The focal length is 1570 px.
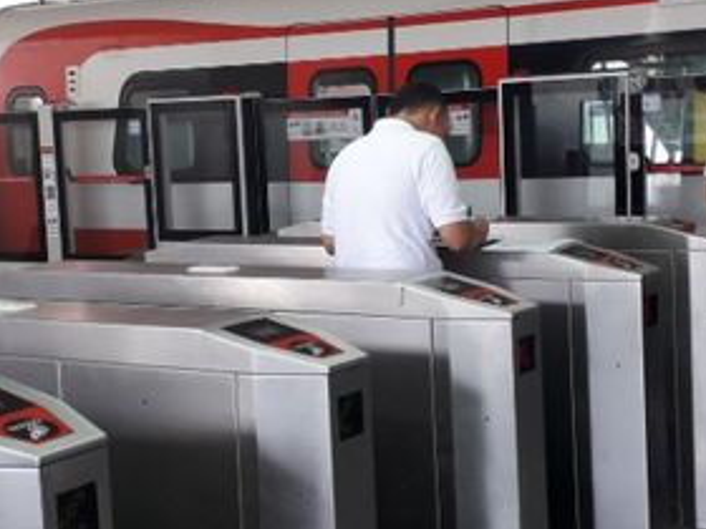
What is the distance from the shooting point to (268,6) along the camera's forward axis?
10087mm

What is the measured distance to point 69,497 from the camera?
2810 mm

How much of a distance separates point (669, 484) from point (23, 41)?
7286 mm

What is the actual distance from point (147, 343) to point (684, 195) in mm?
5312

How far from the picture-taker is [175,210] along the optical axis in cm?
1062

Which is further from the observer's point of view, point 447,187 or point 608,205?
point 608,205

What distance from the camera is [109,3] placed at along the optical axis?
36.8 ft

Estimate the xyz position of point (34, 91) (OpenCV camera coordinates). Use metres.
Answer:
(-2.37, -1.28, 11.70)

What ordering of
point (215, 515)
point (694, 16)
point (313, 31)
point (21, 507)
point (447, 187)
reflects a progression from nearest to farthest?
point (21, 507)
point (215, 515)
point (447, 187)
point (694, 16)
point (313, 31)

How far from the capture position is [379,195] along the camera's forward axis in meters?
5.31

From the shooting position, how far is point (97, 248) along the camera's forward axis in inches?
446

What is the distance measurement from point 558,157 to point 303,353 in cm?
542

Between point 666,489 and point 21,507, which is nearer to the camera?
point 21,507

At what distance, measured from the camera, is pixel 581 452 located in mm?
5272

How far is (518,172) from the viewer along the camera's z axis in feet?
29.5

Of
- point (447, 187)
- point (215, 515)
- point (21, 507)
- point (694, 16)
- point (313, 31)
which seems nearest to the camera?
point (21, 507)

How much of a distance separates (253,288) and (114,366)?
0.97 metres

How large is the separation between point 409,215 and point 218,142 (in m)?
4.97

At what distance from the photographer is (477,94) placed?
907 centimetres

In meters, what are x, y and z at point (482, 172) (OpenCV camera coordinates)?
(0.76, -0.54, 9.21)

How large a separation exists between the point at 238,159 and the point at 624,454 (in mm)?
5071

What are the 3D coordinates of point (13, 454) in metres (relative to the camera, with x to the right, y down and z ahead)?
(-0.60, 0.33, 2.75)
